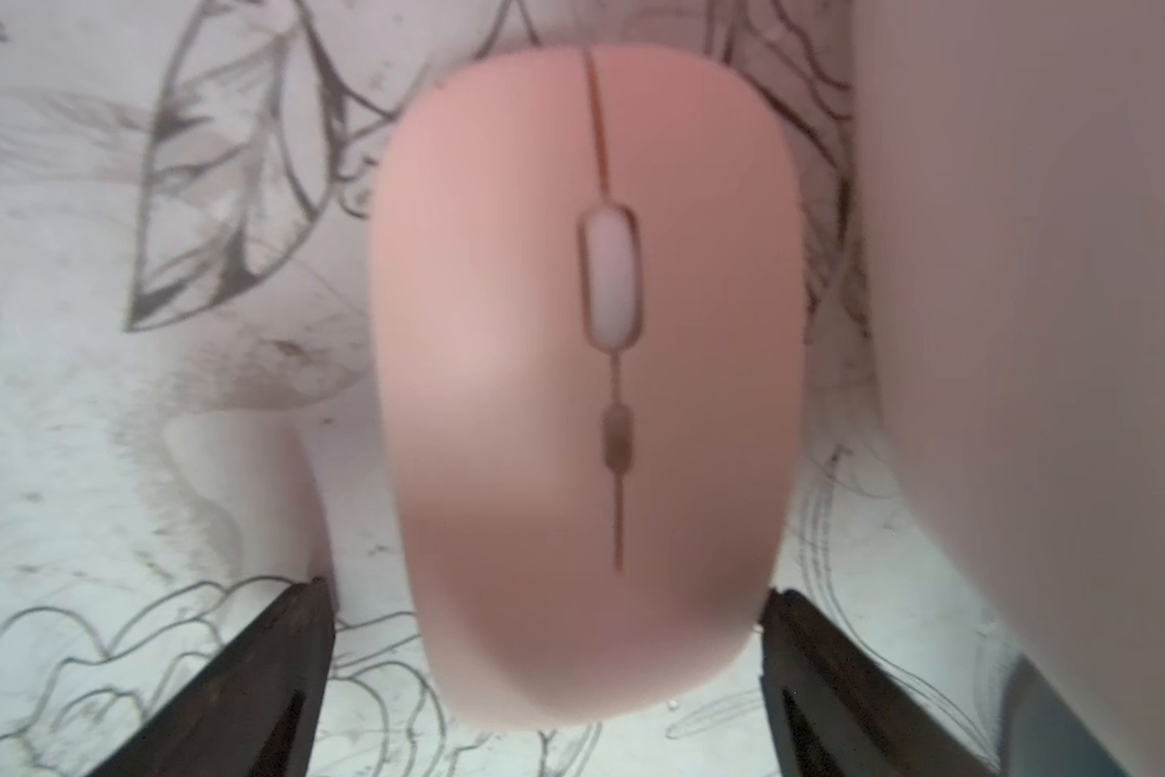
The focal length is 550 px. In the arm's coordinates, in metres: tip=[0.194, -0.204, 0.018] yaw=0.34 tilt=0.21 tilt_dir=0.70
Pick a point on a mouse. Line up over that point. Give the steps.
Mouse: pixel (586, 244)
Going straight down, the gripper lands at: (538, 565)
Gap right in the image ≈ 0.004 m
Gap up in the image ≈ 0.064 m
Image right, in the arm's axes = (cos(yaw), sin(yaw)) = (cos(0.34), sin(0.34)) = (0.943, 0.333)
Image up, in the arm's axes = (-sin(yaw), cos(yaw)) = (-0.333, 0.943)
Move = gap right * image right + gap up * image up = 0.004 * (0.943, 0.333) + 0.064 * (-0.333, 0.943) = (-0.018, 0.062) m
Target = tip + move = (0.194, -0.204) + (-0.018, 0.062) = (0.176, -0.142) m
Distance to move = sqrt((-0.018)^2 + 0.062^2) = 0.065 m
Already lined up (within 0.02 m)? 0.065 >= 0.02, so no
